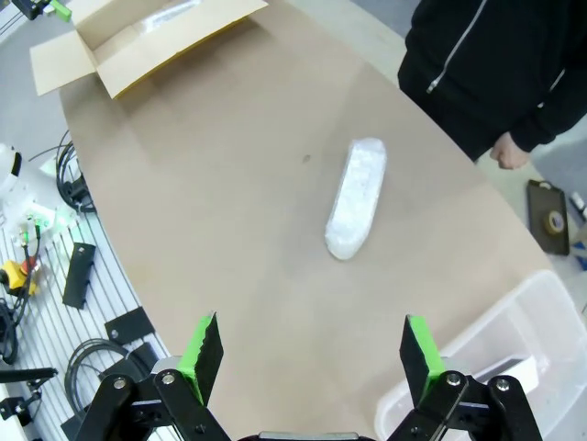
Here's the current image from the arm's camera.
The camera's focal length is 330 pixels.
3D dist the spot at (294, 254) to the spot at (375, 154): 7.4 inches
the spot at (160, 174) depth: 21.7 inches
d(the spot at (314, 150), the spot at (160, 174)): 10.7 inches
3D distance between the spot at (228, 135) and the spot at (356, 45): 63.2 inches
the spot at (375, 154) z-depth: 17.9 inches
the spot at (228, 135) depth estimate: 22.3 inches
